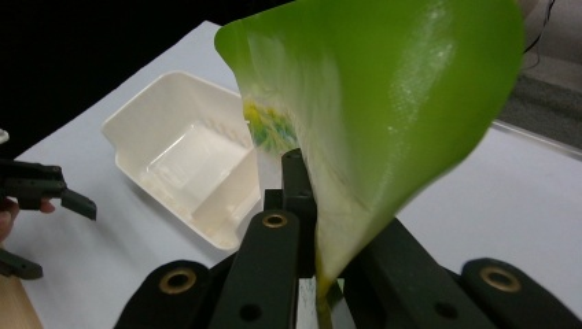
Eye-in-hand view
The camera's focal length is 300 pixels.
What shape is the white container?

It is roughly rectangular with rounded corners.

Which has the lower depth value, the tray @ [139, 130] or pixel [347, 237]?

Pixel [347, 237].

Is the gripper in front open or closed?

It is closed on a green, flexible item.

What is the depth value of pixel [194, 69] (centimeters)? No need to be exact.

Approximately 55 cm.

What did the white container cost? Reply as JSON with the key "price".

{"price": "can't tell from the photo"}

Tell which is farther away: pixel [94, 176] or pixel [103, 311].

Pixel [94, 176].

